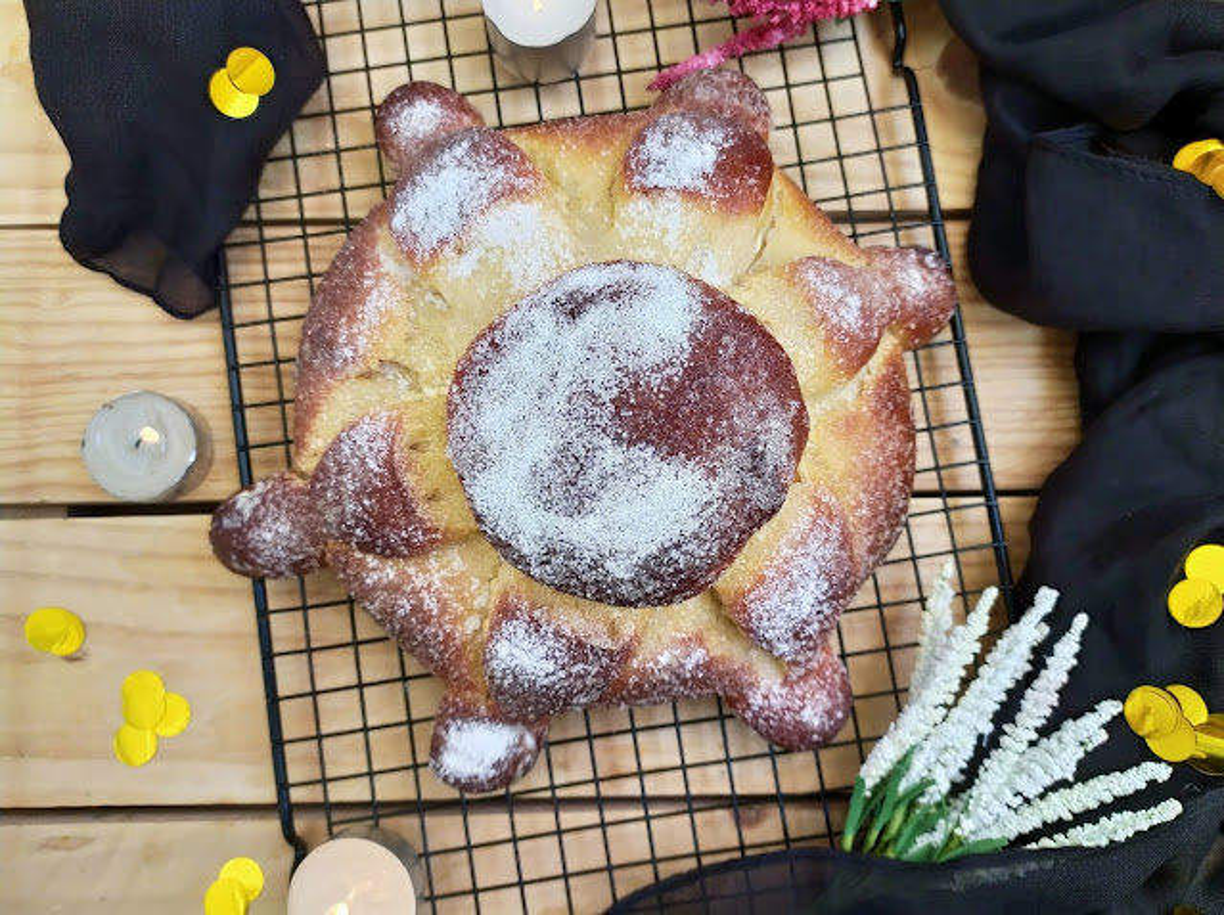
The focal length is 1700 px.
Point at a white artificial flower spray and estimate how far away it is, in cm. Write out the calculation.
Location: (1018, 760)
Endpoints: (853, 795), (1121, 703)
Size in pixels = √((1121 − 853)² + (795 − 703)²) = 283 px
Real size ≈ 9.1 cm
Distance from the camera = focal length × real size / size in pixels = 1700 × 9.1 / 283 = 54.7 cm
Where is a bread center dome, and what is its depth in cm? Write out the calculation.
Location: (623, 433)
Endpoints: (451, 452), (807, 414)
Size in pixels = √((807 − 451)² + (452 − 414)²) = 358 px
Real size ≈ 10.0 cm
Distance from the camera = focal length × real size / size in pixels = 1700 × 10.0 / 358 = 47.5 cm
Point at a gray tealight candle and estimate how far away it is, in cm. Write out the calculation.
Location: (146, 448)
Endpoints: (81, 441), (211, 454)
Size in pixels = √((211 − 81)² + (454 − 441)²) = 131 px
Real size ≈ 4.5 cm
Distance from the camera = focal length × real size / size in pixels = 1700 × 4.5 / 131 = 58.4 cm
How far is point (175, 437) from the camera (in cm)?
58.8
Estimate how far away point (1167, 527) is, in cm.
57.5
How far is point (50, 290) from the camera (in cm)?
61.6
